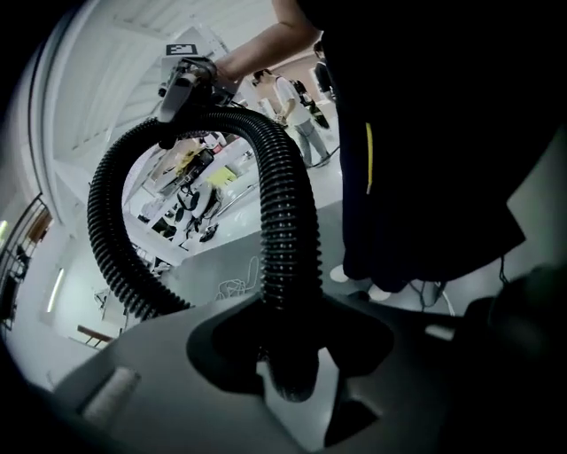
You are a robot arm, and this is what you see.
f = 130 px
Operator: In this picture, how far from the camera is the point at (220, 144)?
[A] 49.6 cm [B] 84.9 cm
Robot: [B]
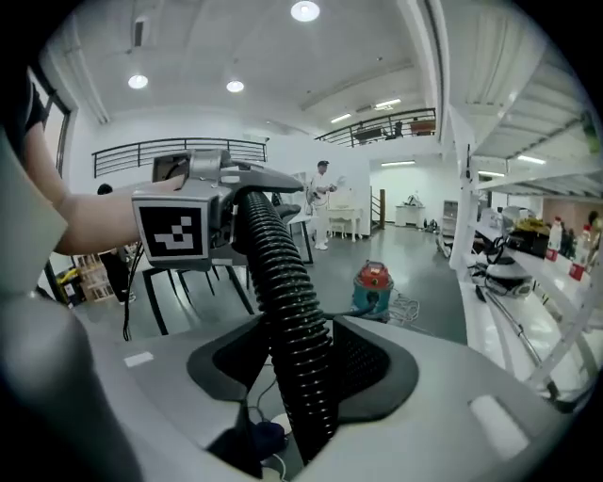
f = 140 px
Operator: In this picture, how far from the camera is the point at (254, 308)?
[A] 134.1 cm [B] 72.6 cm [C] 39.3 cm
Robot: [A]
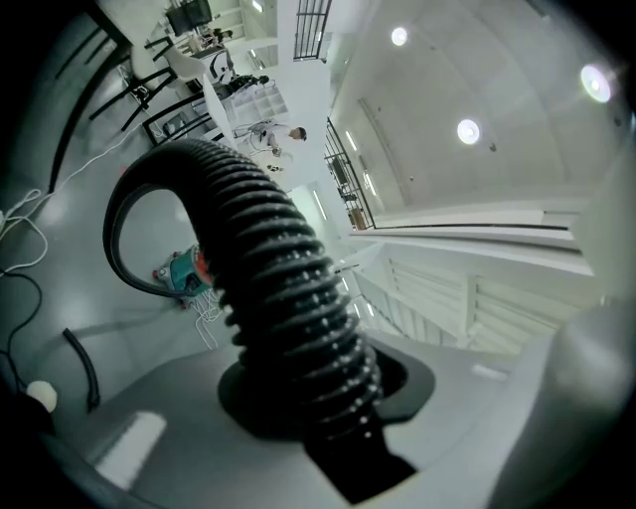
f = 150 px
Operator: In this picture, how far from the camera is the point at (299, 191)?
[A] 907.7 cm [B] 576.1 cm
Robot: [B]
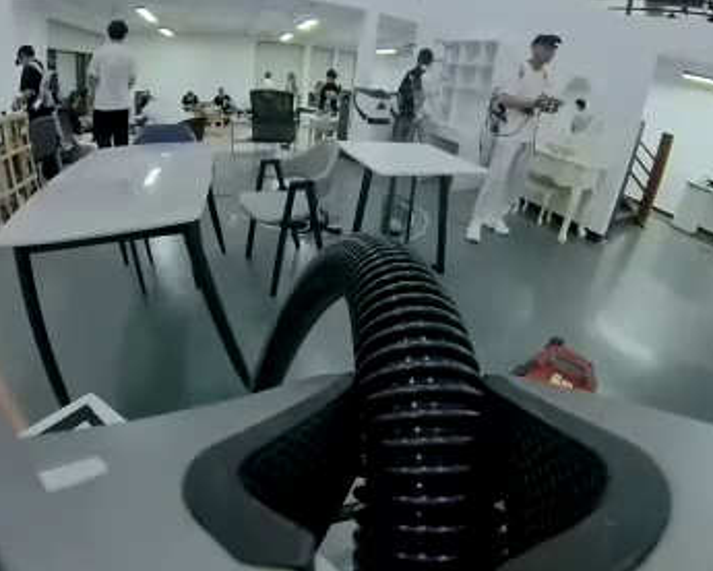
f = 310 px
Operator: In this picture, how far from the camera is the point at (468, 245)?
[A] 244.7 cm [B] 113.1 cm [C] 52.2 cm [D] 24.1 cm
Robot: [A]
